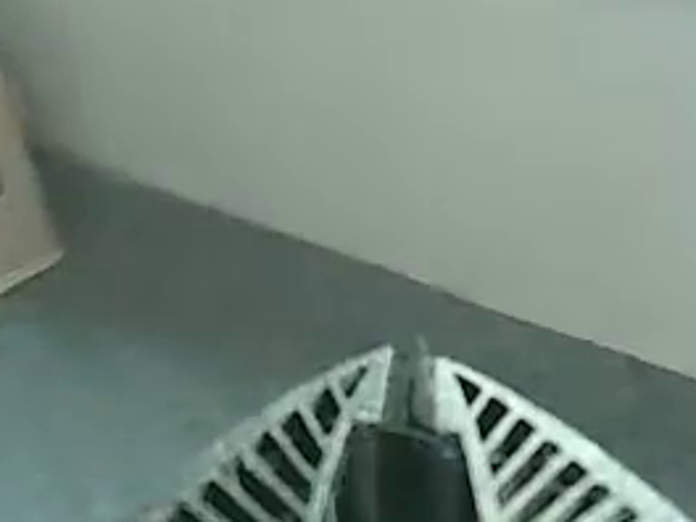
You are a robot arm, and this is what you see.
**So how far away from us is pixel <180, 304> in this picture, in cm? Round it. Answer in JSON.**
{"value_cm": 71}

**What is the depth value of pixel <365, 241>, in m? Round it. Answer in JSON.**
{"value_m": 0.71}

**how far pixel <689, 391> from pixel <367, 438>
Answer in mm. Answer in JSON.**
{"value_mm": 501}

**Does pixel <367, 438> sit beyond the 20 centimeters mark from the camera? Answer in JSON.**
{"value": false}

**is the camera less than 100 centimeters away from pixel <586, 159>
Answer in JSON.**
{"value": true}

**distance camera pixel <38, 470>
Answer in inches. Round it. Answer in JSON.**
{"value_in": 24}

